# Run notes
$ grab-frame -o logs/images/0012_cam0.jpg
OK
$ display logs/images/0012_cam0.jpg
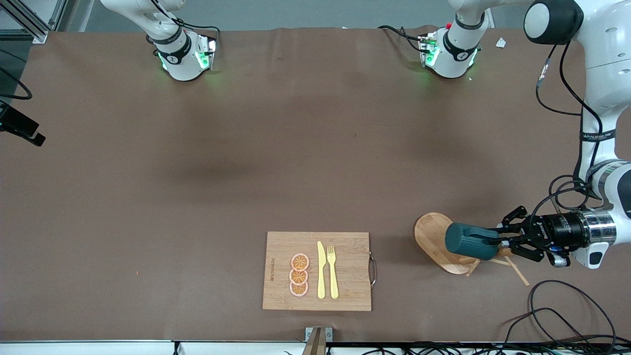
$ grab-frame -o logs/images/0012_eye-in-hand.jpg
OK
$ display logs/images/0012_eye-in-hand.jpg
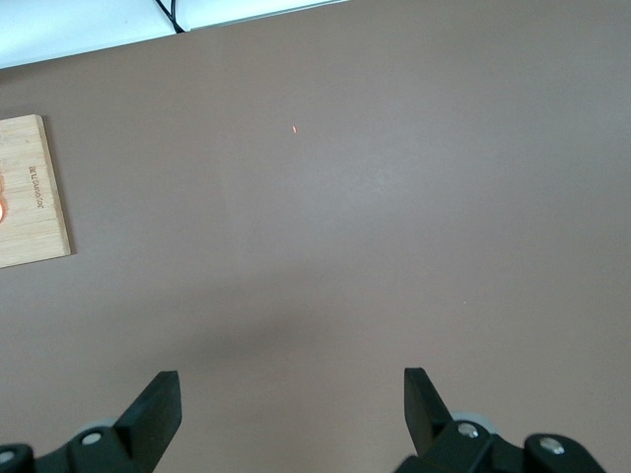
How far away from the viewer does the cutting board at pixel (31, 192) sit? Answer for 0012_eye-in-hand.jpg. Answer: The camera is separated from the cutting board at pixel (31, 192) by 0.628 metres.
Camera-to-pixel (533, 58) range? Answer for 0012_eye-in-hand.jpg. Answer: Pixel (533, 58) appears at a camera distance of 0.630 metres.
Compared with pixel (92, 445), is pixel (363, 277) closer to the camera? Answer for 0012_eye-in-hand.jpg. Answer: no
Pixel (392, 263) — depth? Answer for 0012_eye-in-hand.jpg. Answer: The distance between the lens and pixel (392, 263) is 0.647 metres.
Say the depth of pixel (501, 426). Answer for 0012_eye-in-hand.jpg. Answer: From where the picture was taken, pixel (501, 426) is about 0.658 metres away.
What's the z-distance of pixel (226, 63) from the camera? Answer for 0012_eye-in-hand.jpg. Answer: The z-distance from the camera to pixel (226, 63) is 0.632 metres.
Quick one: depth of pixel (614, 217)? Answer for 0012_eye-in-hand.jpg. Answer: The depth of pixel (614, 217) is 0.641 metres.
